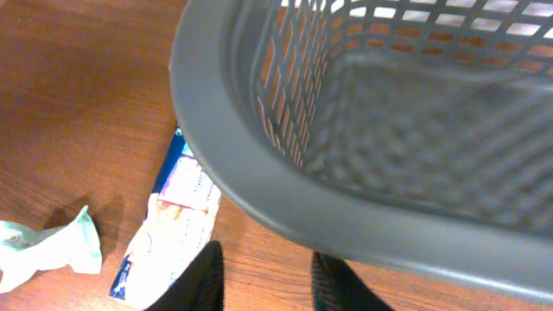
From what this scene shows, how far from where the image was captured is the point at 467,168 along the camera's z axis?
1.062 ft

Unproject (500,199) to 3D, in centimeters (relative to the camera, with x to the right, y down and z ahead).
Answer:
(24.9, 4.8, 30.9)

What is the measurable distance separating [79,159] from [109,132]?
0.055 m

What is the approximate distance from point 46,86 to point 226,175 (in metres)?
0.534

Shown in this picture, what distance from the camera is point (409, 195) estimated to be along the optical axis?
0.318 meters

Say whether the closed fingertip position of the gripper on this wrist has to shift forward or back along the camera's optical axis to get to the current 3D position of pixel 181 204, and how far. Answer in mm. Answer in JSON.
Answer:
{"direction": "forward", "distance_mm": 213}

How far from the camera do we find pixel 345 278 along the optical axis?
67mm

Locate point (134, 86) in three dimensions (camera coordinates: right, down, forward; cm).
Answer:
(-22.5, -10.9, 43.9)

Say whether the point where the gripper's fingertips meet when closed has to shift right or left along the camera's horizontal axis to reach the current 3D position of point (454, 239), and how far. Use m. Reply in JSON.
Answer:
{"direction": "right", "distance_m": 0.044}

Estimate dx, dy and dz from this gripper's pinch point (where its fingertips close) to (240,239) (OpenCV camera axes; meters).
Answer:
(-0.044, 0.069, 0.250)

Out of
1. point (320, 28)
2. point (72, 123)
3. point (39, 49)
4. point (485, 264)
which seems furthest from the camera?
point (39, 49)

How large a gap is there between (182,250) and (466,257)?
0.907 ft

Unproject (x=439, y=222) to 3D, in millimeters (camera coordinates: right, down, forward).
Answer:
(41, 17, 70)

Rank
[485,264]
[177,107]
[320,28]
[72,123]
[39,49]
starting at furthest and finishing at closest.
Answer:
[39,49] → [72,123] → [320,28] → [177,107] → [485,264]

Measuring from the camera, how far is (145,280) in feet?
0.926

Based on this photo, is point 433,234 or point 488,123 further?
point 488,123

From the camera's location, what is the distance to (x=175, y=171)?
319mm

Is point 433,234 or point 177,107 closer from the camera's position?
point 433,234

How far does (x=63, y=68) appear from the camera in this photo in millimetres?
464

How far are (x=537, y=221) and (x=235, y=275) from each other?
338 mm

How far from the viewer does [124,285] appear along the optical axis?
28.3cm

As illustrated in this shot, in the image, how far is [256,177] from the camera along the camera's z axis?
79mm

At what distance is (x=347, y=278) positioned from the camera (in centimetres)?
6.7

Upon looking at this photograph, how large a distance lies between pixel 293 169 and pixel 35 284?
43.3cm

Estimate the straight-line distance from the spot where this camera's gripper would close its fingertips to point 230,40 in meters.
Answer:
0.078

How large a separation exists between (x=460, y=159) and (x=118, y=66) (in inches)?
20.30

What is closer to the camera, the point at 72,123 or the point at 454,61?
the point at 454,61
